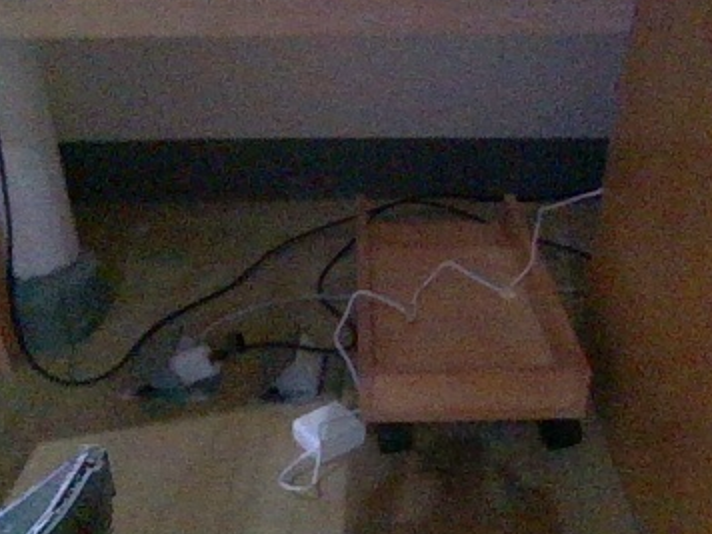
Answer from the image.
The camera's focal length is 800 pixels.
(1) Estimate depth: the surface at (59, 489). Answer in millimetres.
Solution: approx. 87 millimetres
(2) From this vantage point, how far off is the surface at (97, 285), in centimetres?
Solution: approx. 112.1 centimetres
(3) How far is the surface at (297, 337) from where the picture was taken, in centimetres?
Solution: approx. 108.6 centimetres
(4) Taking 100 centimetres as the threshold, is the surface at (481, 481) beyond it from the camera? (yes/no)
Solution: no
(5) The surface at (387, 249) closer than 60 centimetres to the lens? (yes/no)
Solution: no
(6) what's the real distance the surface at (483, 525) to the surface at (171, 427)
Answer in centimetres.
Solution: approx. 37.7 centimetres
